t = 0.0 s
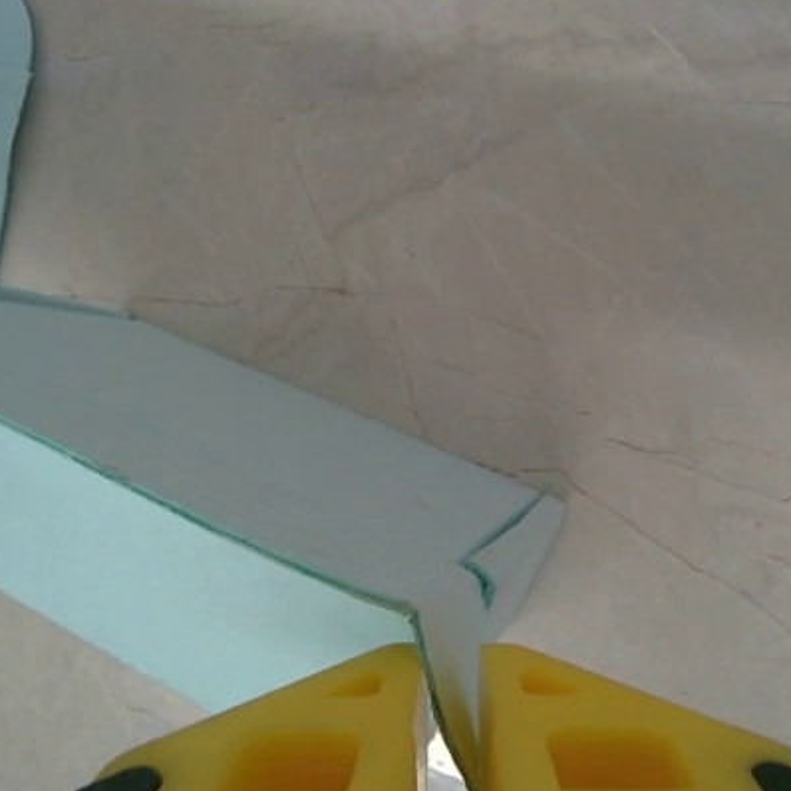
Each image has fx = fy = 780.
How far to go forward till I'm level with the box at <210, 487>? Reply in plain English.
Approx. 3.7cm.
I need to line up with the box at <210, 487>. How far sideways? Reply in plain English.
Roughly 3.9cm to the left.
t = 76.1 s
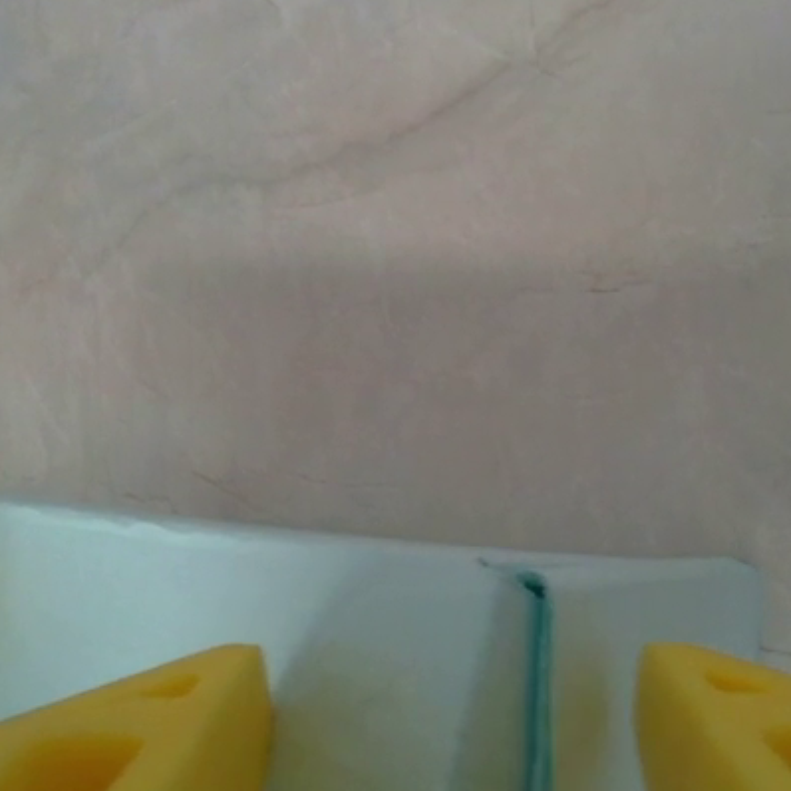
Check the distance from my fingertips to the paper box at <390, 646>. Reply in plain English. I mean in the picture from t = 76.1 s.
approx 0.9cm
